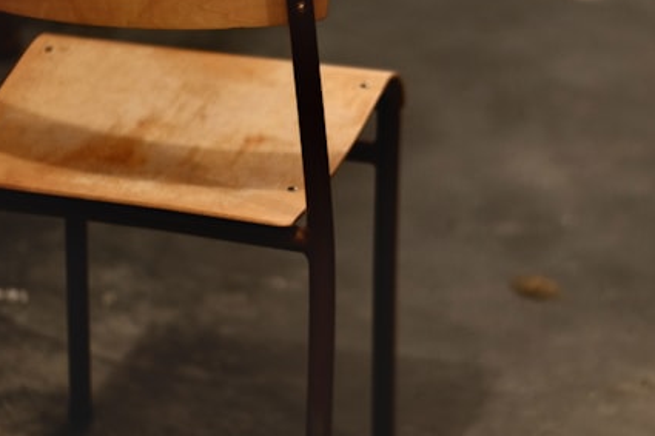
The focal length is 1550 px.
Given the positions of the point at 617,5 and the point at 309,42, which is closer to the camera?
the point at 309,42

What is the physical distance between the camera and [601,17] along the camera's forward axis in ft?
12.8

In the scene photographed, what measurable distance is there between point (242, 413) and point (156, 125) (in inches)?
24.9

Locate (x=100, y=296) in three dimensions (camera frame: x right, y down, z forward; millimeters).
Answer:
(-390, 136, 2695)

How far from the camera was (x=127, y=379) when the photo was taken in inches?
97.0

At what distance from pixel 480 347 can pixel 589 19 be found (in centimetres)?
158

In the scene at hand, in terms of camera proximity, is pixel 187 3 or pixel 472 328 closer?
pixel 187 3

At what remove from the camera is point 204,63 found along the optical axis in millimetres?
2045

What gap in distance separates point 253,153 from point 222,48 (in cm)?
190

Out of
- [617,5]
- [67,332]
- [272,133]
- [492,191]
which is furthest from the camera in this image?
[617,5]

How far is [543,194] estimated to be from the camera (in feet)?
10.0

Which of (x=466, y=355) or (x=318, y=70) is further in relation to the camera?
(x=466, y=355)

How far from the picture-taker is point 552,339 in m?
2.58

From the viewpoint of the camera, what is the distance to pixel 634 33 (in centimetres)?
382

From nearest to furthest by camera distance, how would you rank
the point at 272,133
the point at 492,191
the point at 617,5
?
the point at 272,133 → the point at 492,191 → the point at 617,5

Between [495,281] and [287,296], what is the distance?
14.8 inches

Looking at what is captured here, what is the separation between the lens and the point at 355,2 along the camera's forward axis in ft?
13.2

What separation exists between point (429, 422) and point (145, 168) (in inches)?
29.9

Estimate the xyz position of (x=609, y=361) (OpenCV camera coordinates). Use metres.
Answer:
(0.46, 0.23, 2.51)

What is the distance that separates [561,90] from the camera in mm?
3517

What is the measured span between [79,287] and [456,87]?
1473 millimetres

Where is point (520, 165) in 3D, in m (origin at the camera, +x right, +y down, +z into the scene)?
(0.40, -0.11, 3.17)

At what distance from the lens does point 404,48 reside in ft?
12.3
